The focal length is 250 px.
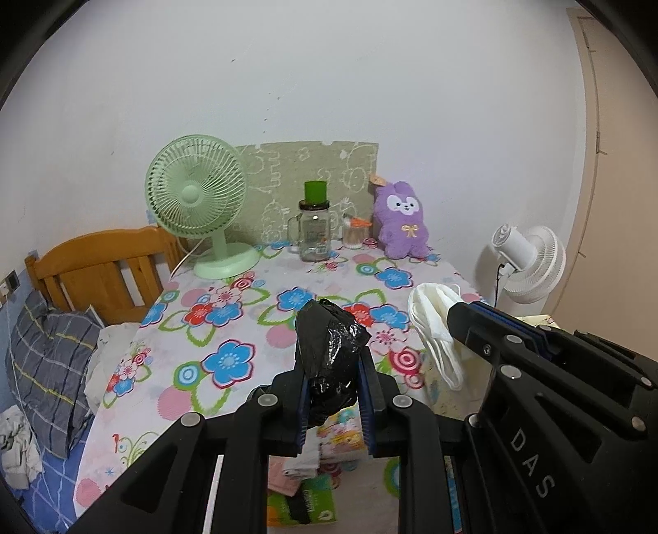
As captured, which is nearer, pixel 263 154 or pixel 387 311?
pixel 387 311

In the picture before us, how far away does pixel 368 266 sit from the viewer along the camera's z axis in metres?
0.59

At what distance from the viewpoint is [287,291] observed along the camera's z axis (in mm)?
506

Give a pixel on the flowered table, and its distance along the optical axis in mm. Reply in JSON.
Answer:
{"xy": [230, 321], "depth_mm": 424}

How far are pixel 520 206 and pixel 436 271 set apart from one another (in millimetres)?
590

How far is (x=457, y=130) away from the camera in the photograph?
0.60m

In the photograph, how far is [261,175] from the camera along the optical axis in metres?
0.62

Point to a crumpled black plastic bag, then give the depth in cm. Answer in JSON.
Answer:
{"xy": [329, 349], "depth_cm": 10.2}

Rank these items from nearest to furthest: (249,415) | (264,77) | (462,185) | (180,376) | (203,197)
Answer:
(249,415) < (180,376) < (203,197) < (264,77) < (462,185)

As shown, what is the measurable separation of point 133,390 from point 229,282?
1.054 ft

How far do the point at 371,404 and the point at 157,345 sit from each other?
42.7 centimetres

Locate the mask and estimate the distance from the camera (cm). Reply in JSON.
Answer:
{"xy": [436, 329], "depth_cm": 12.9}

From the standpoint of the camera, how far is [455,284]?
0.53 metres

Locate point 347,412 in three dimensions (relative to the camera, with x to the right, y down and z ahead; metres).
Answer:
(0.018, 0.137, 0.253)

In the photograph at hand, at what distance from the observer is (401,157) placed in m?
0.64

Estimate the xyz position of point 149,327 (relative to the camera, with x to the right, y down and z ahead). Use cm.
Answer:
(-35.5, 7.8, 39.5)

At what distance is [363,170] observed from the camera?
648mm

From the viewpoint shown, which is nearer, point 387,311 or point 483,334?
point 483,334

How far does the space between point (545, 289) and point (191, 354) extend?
93.4cm

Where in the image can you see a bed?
[58, 482]

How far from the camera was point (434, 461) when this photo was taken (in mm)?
50
